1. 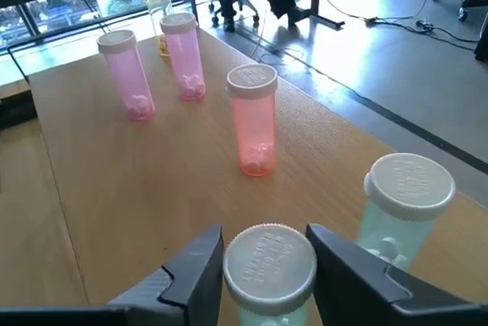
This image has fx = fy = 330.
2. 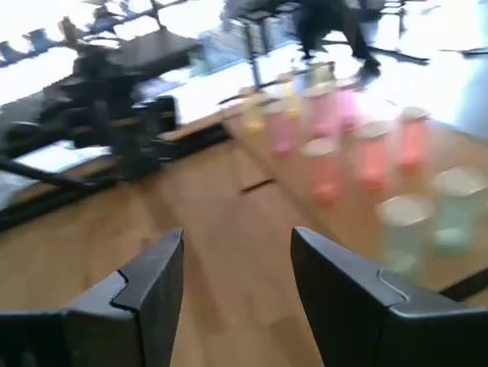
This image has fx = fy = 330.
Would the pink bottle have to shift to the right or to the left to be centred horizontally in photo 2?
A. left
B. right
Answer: A. left
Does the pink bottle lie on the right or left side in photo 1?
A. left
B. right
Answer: A. left
